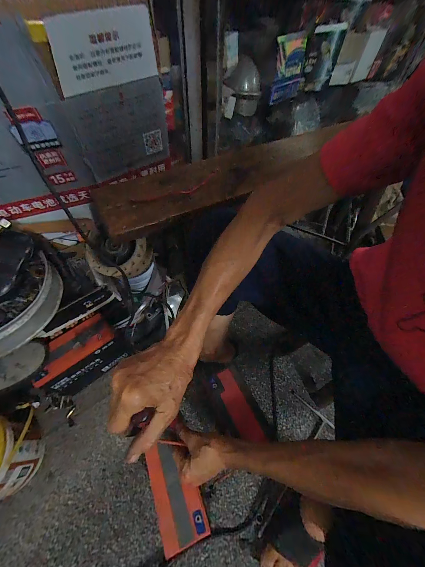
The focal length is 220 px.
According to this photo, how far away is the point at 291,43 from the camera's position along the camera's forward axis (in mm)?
656

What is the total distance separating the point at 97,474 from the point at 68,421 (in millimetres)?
148

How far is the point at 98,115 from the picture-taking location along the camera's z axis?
1.395 feet

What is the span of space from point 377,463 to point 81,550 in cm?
60.8

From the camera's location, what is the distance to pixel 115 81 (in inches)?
15.78

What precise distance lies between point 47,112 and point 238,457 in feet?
2.07

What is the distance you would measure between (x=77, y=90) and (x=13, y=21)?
9.1 cm

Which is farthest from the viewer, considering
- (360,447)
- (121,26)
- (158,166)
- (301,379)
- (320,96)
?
(320,96)

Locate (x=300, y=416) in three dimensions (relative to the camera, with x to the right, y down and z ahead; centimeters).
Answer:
(24.0, 36.1, 61.1)

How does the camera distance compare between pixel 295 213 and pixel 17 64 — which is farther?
pixel 17 64

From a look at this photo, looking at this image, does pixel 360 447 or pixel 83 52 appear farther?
pixel 83 52

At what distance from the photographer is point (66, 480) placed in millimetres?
517

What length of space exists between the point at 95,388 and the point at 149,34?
79.6 cm

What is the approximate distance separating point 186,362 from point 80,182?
474mm

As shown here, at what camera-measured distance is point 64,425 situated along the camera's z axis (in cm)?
57.4

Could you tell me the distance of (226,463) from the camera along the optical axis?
335 mm

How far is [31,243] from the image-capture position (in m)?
0.45

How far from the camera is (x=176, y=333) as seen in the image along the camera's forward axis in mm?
274

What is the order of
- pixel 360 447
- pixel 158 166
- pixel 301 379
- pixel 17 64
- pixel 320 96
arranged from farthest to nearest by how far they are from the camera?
pixel 320 96 → pixel 301 379 → pixel 158 166 → pixel 17 64 → pixel 360 447

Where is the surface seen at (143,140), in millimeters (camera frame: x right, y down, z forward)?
(-157, -325, 511)

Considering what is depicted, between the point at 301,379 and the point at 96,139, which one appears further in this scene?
the point at 301,379

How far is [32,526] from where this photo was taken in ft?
1.56

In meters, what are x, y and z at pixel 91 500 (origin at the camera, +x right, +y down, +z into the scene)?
(-0.269, 0.483, 0.501)
